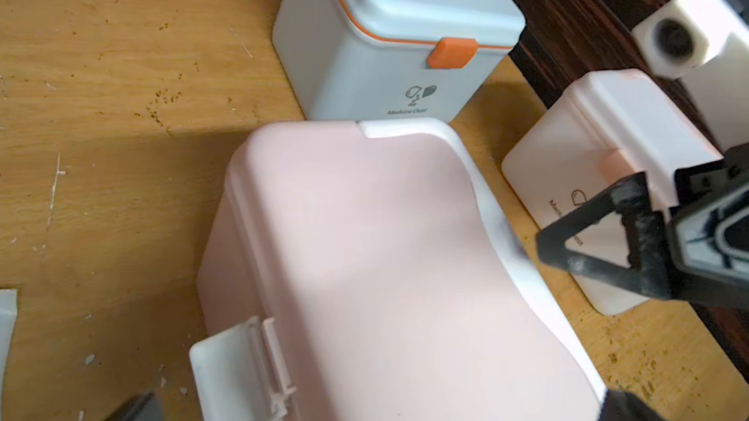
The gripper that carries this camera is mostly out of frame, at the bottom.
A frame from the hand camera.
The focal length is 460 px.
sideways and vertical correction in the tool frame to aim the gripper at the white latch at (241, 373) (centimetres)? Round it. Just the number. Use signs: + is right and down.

[-6, 9]

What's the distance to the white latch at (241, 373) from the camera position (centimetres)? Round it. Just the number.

21

